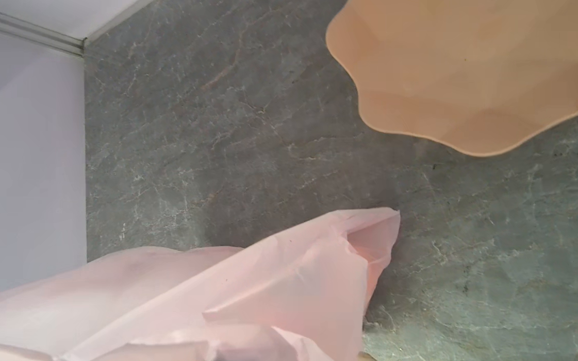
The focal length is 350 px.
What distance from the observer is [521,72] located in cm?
34.7

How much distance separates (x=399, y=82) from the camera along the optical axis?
0.383 meters

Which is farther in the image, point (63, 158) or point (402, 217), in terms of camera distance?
point (63, 158)

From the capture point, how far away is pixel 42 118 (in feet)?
2.344

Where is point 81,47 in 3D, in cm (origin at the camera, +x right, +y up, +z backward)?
(-50.8, 30.5, -77.2)

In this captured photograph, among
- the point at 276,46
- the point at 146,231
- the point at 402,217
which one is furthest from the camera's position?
the point at 146,231

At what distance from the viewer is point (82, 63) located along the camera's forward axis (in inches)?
30.86

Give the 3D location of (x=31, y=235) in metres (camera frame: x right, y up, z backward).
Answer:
(-0.568, -0.114, -0.671)

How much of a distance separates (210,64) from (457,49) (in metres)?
0.340

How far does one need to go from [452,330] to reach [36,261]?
77.2cm

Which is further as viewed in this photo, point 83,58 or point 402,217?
point 83,58

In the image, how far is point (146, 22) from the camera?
0.636m

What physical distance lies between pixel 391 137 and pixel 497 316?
0.187m

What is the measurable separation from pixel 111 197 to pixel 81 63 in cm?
36.5

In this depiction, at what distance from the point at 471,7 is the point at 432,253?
0.226m

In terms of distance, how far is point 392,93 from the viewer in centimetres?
37.5

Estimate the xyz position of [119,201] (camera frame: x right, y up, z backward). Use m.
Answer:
(-0.349, -0.041, -0.662)

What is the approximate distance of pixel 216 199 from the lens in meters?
0.534

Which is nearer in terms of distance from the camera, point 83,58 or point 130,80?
point 130,80

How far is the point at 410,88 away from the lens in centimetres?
37.9

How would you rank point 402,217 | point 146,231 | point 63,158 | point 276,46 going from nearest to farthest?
point 402,217
point 276,46
point 146,231
point 63,158

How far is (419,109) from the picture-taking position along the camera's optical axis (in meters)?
0.365

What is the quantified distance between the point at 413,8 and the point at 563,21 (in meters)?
0.119
